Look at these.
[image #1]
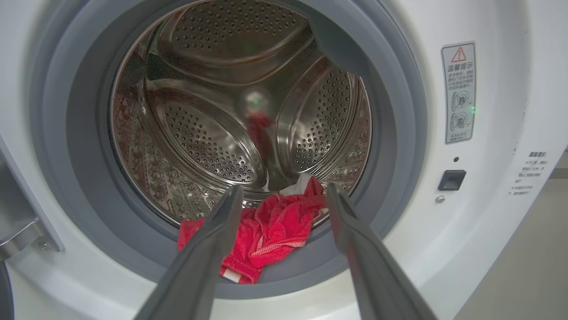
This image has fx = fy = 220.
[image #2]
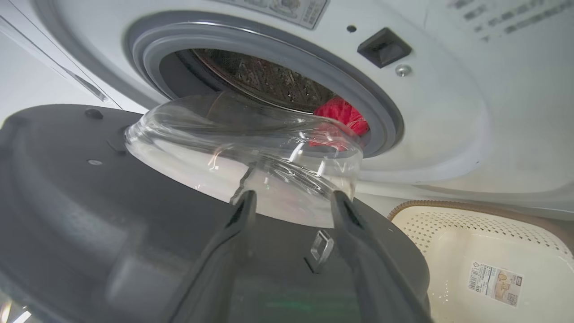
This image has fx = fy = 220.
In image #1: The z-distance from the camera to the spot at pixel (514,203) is 20.1 cm.
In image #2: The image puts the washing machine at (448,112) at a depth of 14.7 cm.
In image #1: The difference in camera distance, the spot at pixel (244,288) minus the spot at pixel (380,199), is 3.9 cm.
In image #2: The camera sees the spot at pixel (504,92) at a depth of 10.9 cm.
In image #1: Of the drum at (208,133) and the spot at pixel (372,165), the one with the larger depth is the drum at (208,133).
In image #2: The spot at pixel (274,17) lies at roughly 11.7 cm from the camera.
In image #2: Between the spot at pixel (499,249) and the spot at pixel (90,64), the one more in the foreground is the spot at pixel (90,64).
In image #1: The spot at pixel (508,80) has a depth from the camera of 15.6 cm.
